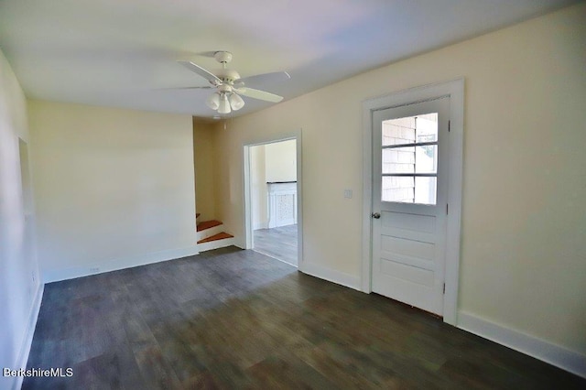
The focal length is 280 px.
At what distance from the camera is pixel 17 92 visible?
2992mm

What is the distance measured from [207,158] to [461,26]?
5.33 m

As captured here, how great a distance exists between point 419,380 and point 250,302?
185 centimetres

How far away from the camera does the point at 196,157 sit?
6.21m

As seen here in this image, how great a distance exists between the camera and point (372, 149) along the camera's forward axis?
3.18 m

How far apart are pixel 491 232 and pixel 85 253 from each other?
16.8 feet

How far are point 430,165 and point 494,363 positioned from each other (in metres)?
1.70

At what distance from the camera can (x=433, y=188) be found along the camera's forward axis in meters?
2.74

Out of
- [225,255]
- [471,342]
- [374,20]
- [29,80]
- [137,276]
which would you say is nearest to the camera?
[374,20]

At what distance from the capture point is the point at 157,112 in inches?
183

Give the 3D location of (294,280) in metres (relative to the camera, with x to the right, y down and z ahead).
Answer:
(0.02, 1.17, 3.84)

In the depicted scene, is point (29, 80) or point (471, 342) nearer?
point (471, 342)

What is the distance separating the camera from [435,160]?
270 centimetres

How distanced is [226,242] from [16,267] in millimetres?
3489

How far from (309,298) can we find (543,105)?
2765 millimetres

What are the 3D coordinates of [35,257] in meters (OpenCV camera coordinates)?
(-3.27, 0.79, 3.54)

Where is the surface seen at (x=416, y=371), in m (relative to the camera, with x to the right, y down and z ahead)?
(0.91, 1.30, 2.06)

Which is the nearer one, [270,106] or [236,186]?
[270,106]

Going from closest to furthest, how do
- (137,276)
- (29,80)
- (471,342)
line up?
(471,342) → (29,80) → (137,276)

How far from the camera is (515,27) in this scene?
84.3 inches

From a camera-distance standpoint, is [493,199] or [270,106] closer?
[493,199]

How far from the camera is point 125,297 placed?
3.42 metres

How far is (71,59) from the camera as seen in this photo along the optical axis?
2.52m
